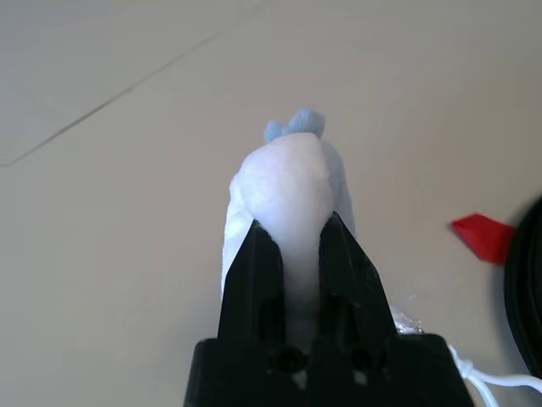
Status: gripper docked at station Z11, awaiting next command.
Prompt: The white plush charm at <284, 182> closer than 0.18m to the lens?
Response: yes

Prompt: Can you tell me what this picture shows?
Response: A black gripper holds a soft white item with a light blue bit at its top above a pale surface, with a red piece, a white cord and a black curved object to the right.

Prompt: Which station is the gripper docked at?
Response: The gripper is docked at station Z11.

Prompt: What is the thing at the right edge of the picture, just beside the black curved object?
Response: It is a small, flat red piece with a pointed end.

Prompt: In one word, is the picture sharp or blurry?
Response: Blurry

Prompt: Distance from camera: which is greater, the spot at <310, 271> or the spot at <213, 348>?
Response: the spot at <310, 271>

